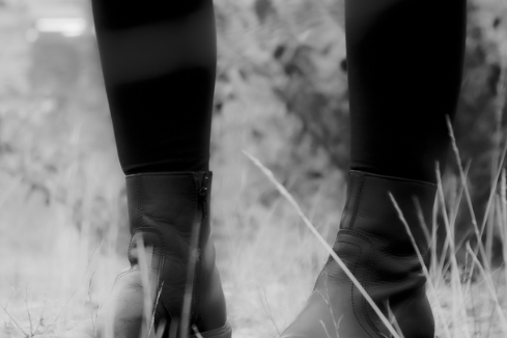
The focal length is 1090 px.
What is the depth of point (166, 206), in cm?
132.1
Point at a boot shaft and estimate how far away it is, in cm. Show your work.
Position in the image: (385, 213)
Endpoints: (347, 192), (428, 227)
Size in pixels = √((428 − 347)² + (227 − 192)²) = 88 px
True size ≈ 9.9 cm
Depth = focal length × true size ÷ size in pixels = 1090 × 9.9 ÷ 88 = 122.6 cm
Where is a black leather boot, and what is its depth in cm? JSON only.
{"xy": [349, 327], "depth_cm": 120.9}
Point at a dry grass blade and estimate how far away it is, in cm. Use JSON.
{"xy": [354, 280], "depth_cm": 113.1}
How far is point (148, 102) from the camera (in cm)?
131.3
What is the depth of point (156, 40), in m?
1.298
